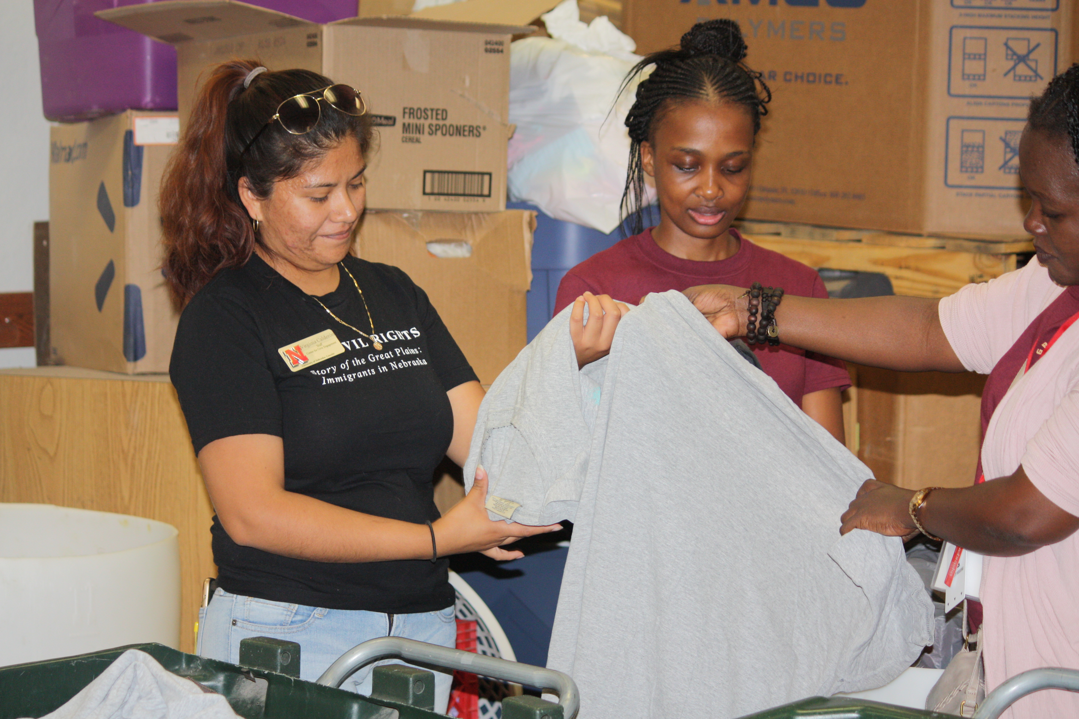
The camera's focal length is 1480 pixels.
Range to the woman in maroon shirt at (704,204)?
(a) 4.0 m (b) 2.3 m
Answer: b
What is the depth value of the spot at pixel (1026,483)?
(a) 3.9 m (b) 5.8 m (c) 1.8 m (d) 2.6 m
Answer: c
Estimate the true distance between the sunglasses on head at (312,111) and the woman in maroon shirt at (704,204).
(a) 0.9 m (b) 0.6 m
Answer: b
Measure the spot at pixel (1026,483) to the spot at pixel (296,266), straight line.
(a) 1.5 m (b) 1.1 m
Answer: b
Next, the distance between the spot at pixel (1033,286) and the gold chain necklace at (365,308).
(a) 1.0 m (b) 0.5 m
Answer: a
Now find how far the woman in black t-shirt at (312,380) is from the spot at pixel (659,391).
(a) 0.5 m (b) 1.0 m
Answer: a
